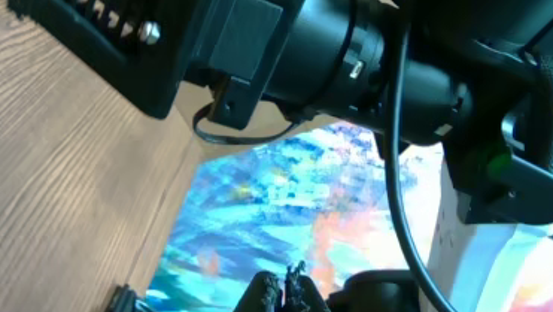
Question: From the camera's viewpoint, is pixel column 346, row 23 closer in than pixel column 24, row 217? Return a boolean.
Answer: True

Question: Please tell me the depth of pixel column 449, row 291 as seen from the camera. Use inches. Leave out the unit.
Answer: 12.9

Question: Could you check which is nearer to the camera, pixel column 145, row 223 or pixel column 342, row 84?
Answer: pixel column 342, row 84

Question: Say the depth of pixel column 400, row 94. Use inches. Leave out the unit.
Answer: 7.8

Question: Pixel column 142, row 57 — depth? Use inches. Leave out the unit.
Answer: 5.6

